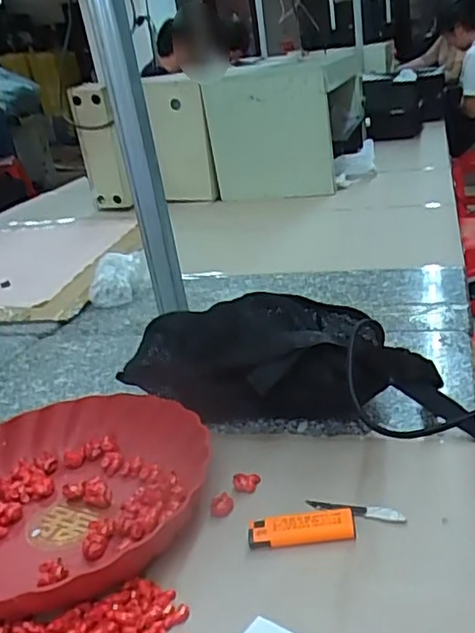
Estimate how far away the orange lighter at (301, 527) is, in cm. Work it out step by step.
Edge pixels: (247, 536), (355, 523)
True size parallel to the image plane: about 8.3 cm
Apparent size = sqrt((355 - 247)^2 + (536 - 523)^2) = 109 px
Focal length: about 610 px
Depth = focal length * true size / apparent size = 610 * 8.3 / 109 = 46.4 cm
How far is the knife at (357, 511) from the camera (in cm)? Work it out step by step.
Edge pixels: (304, 501), (406, 519)
True size parallel to the image plane: about 8.2 cm
Apparent size = sqrt((406 - 304)^2 + (519 - 501)^2) = 104 px
Depth = focal length * true size / apparent size = 610 * 8.2 / 104 = 48.1 cm
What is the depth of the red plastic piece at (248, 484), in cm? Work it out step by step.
Edge pixels: (232, 481), (260, 481)
True size parallel to the image plane: about 2.5 cm
Apparent size = 260 - 232 = 28 px
Depth = focal length * true size / apparent size = 610 * 2.5 / 28 = 54.5 cm
